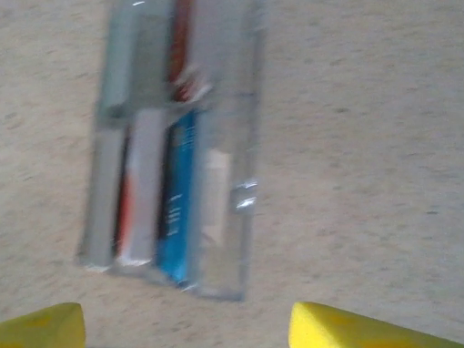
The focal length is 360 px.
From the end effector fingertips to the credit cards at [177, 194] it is 101 millimetres.
